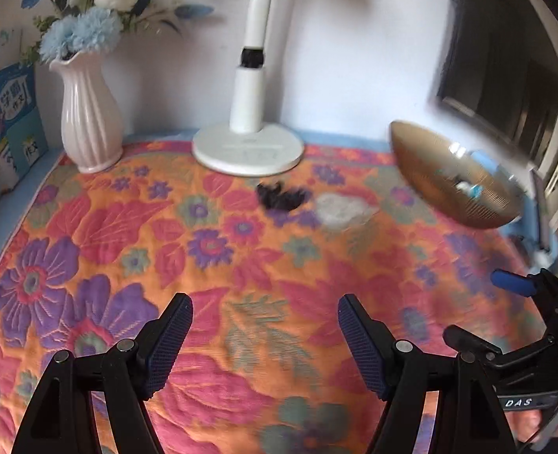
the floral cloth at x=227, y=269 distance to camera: 18.7 cm
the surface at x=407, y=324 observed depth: 17.3 cm
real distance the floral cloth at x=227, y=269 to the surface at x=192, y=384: 9.3 cm
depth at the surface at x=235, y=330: 15.2 cm
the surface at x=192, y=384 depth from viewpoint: 11.8 cm
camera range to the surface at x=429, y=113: 47.0 cm
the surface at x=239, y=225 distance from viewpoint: 22.5 cm
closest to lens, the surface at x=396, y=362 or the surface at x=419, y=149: The surface at x=396, y=362
